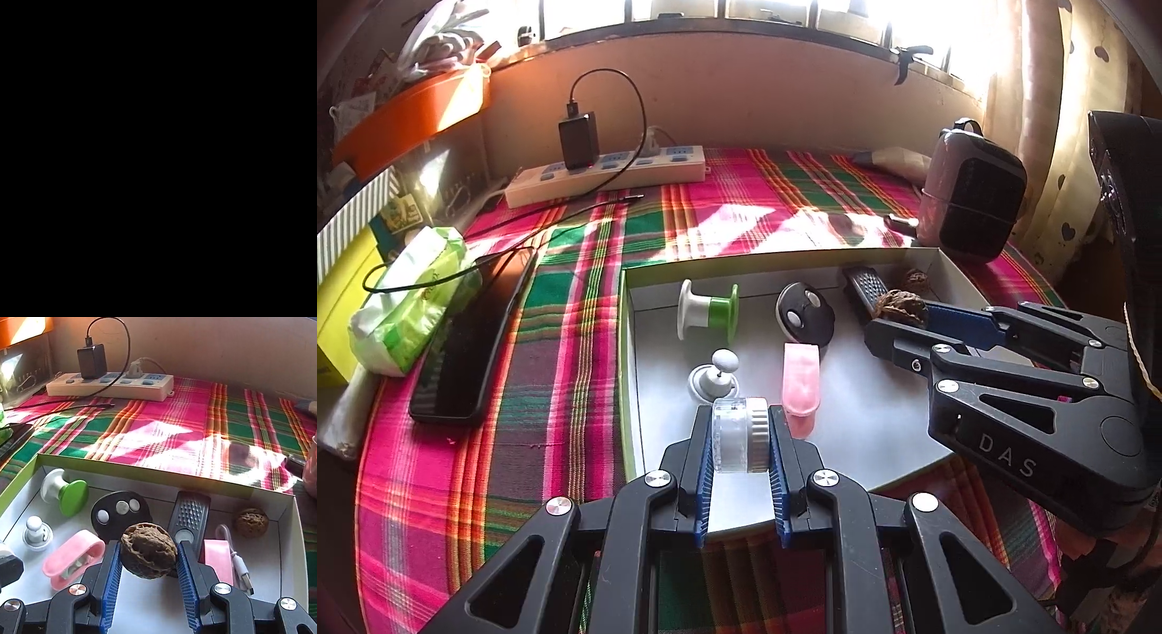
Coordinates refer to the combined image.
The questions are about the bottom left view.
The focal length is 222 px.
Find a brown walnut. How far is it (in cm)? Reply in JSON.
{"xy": [148, 554], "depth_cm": 10.6}
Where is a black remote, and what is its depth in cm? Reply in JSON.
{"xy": [190, 518], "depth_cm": 15.6}
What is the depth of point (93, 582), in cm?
8.5
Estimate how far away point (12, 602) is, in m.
0.07
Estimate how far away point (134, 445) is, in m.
0.26
